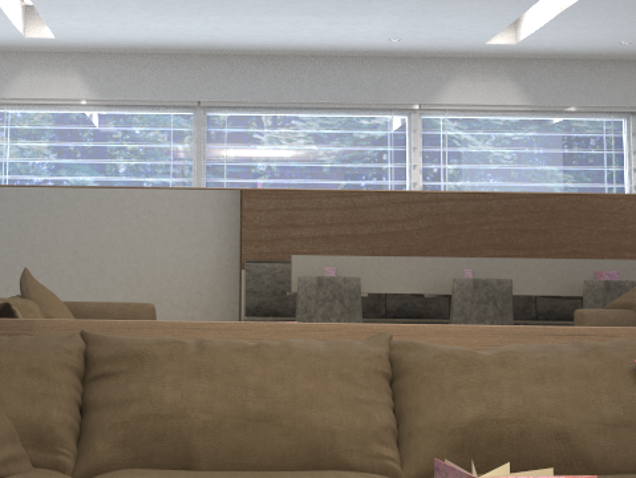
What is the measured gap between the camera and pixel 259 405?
2502 millimetres

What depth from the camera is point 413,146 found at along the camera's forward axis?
9.55m

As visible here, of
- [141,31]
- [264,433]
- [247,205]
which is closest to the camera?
[264,433]

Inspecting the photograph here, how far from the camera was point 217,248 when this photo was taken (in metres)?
2.86

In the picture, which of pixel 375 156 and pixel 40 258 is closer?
pixel 40 258

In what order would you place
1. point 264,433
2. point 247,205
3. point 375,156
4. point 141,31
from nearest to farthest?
1. point 264,433
2. point 247,205
3. point 141,31
4. point 375,156

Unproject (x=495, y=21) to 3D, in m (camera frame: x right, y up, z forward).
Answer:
(1.22, 1.50, 8.12)

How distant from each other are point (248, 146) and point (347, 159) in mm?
804

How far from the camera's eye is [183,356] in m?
2.56

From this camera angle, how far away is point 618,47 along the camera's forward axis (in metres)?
9.08

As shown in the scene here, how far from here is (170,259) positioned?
2.84 metres

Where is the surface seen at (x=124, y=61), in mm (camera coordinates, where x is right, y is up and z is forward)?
(-1553, 1416, 9256)

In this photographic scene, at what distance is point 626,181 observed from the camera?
385 inches

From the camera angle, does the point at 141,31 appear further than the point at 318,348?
Yes

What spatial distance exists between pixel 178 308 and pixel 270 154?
22.1 feet

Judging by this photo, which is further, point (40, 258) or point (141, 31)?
point (141, 31)

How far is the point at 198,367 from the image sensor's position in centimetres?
255

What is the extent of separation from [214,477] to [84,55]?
23.8 ft

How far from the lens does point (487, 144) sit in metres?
9.68

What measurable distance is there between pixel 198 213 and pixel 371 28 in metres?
5.70

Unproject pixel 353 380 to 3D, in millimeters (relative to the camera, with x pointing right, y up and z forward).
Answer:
(74, -300, 2586)

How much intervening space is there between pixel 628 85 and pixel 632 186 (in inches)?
32.0

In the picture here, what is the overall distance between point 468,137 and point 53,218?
7139 millimetres
